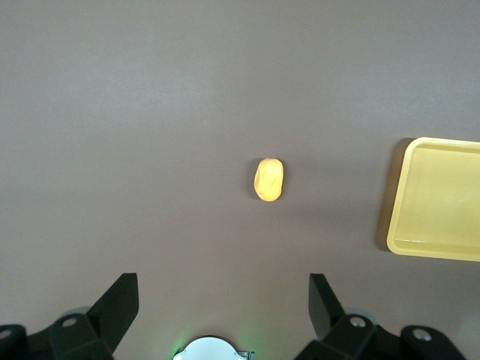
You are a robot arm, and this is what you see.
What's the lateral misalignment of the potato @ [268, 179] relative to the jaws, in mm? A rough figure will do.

right by 61 millimeters

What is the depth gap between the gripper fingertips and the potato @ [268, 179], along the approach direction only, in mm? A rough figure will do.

~403 millimeters

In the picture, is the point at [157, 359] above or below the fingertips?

below

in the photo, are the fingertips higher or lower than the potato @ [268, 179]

lower

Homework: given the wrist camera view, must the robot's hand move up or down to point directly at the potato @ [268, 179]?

up

